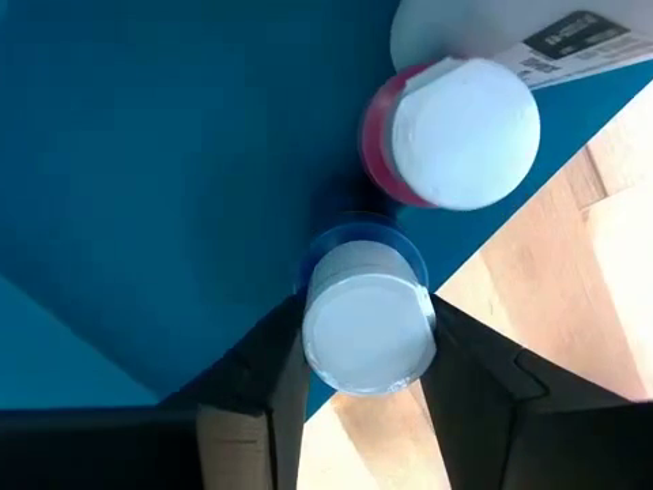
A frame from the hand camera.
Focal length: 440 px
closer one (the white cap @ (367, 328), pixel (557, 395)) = pixel (557, 395)
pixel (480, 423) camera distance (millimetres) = 70
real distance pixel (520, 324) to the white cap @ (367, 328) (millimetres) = 134
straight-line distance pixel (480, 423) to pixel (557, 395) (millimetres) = 14
